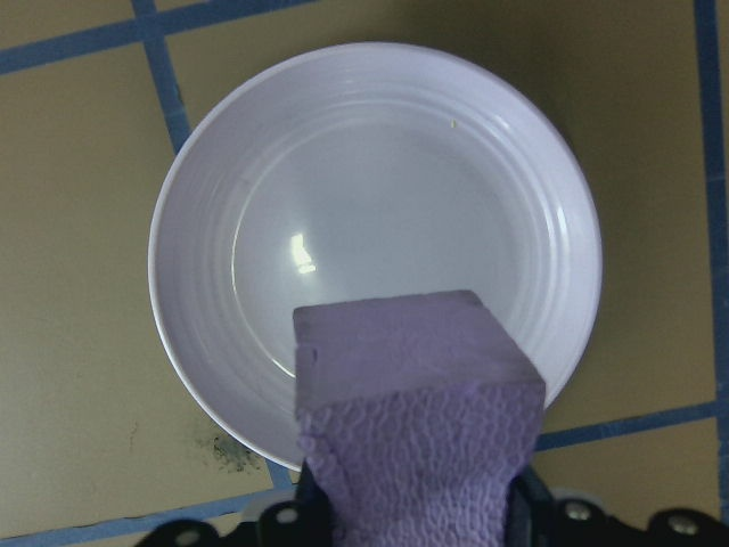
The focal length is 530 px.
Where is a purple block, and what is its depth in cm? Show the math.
Pixel: (422, 399)
Edge pixels: (300, 423), (541, 416)
Apparent size = √((541 − 300)² + (423 − 416)²) = 241 px
Real size ≈ 5.5 cm
Distance = focal length × real size ÷ apparent size = 530 × 5.5 ÷ 241 = 12.1 cm
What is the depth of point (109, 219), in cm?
24.8
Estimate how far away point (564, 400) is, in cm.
27.7
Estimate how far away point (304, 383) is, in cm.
12.2
